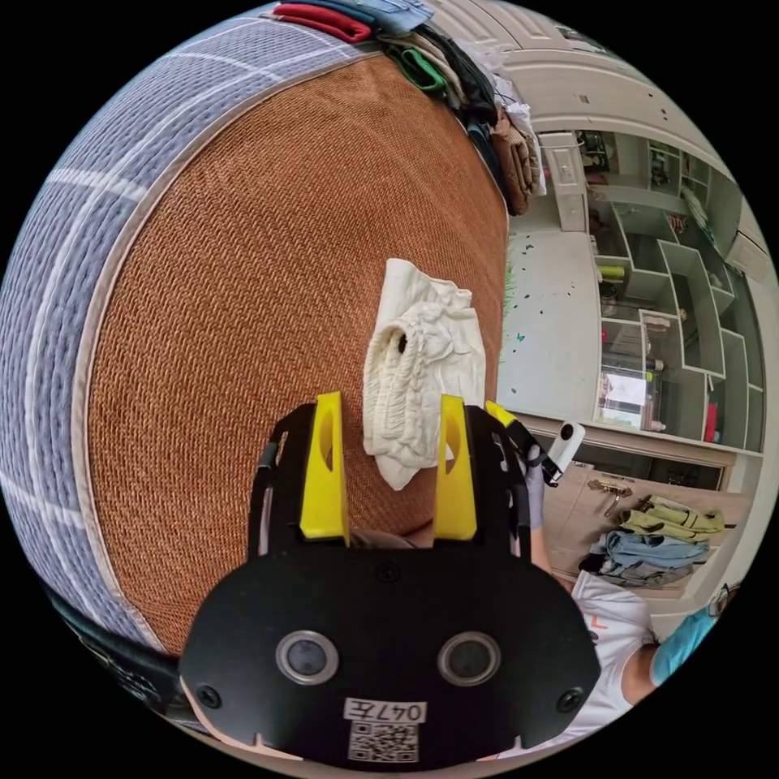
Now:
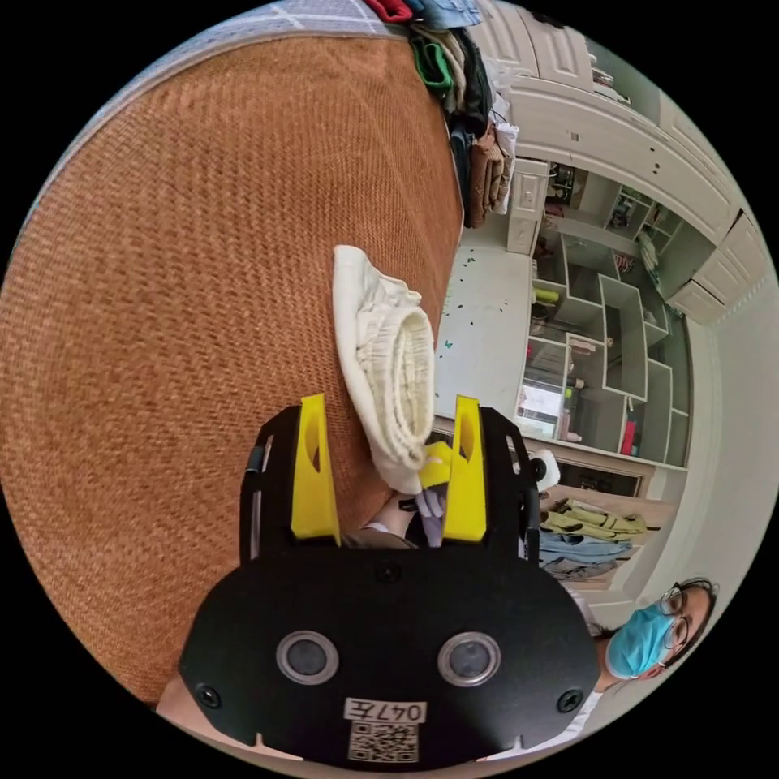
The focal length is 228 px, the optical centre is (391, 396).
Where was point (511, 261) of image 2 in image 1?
[569, 241]
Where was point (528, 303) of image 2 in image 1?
[595, 282]
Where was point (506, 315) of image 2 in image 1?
[575, 299]
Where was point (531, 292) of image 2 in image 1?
[596, 270]
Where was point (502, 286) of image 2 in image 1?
[566, 269]
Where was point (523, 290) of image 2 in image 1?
[588, 269]
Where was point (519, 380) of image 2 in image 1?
[598, 369]
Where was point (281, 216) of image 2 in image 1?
[332, 251]
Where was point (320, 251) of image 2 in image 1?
[369, 271]
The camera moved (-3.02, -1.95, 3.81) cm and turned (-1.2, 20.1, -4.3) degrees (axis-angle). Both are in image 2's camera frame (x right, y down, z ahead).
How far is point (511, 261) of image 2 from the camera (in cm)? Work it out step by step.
Same point in image 1: (569, 241)
Lens distortion: too large to triangulate
Depth ≈ 206.6 cm
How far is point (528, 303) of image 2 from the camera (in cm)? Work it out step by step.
Same point in image 1: (595, 282)
Lens distortion: too large to triangulate
Depth ≈ 195.9 cm
